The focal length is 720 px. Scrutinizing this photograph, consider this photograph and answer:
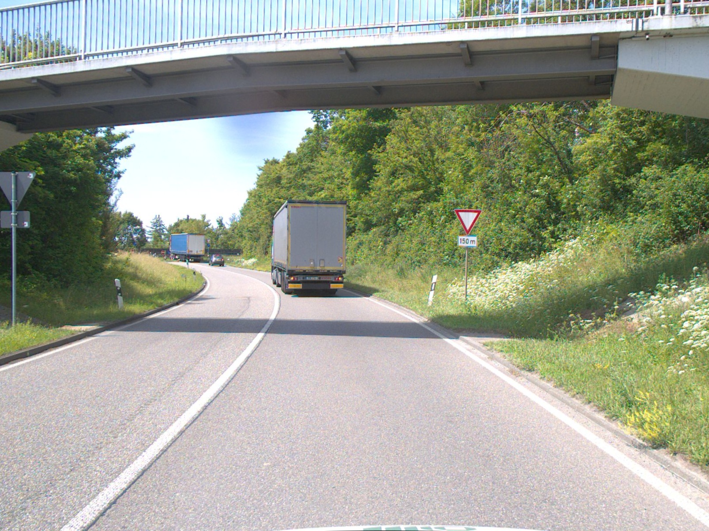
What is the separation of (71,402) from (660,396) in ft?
20.9

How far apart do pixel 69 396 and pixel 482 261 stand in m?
20.4

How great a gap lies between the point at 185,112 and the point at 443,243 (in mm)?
16746

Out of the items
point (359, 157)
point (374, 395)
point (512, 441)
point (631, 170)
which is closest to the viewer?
point (512, 441)

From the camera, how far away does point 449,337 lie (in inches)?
568

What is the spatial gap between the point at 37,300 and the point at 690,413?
19034 mm

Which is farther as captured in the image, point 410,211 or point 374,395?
point 410,211

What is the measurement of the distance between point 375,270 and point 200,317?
1117 inches

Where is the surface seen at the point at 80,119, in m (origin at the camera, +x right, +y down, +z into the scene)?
(-6.79, -3.47, 18.00)

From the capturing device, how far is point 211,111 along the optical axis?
16974 millimetres

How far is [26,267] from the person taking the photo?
24.1 m

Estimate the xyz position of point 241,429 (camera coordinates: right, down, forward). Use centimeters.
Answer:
(-105, 146, 672)

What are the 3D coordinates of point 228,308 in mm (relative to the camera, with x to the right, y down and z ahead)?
(-4207, 1371, 24200)

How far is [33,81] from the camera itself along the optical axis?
600 inches

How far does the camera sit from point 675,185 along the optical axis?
18137mm

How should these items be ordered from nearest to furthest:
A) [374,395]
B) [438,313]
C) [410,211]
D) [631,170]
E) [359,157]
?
[374,395], [438,313], [631,170], [410,211], [359,157]

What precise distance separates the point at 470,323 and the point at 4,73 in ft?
35.6

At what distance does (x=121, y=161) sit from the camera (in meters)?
30.3

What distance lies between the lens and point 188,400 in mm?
8097

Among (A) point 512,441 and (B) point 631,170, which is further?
(B) point 631,170

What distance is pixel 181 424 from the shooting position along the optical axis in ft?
22.5

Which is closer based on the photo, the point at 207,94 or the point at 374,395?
the point at 374,395

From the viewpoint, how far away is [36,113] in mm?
16084
